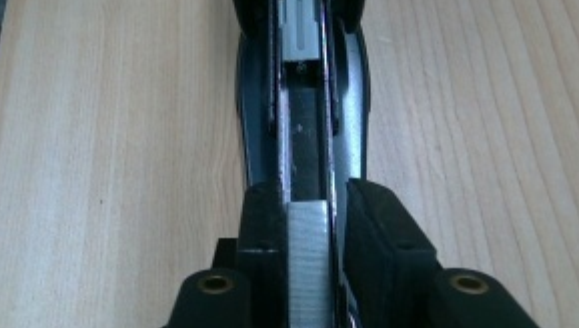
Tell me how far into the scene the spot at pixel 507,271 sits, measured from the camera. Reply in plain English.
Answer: Roughly 0.155 meters.
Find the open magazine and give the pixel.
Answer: 305,99
